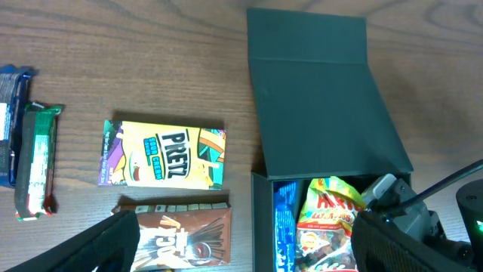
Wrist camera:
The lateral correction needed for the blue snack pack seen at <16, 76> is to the left.
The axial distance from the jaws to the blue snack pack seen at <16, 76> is 0.212m.
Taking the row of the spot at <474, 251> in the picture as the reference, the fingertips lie above it.
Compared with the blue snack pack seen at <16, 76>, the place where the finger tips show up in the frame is lower.
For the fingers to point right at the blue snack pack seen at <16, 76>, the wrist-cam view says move up.
